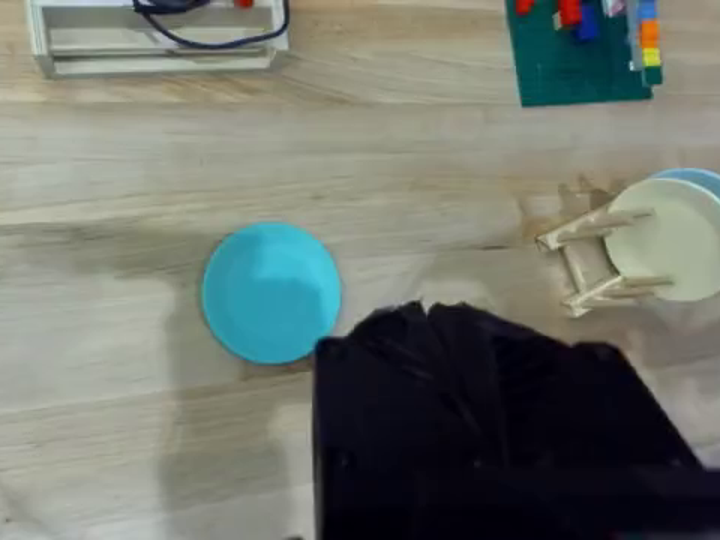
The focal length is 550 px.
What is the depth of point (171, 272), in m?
0.43
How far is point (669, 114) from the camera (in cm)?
57.9
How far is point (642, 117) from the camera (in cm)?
57.0
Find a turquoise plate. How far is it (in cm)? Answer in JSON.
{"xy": [272, 293], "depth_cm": 45.0}
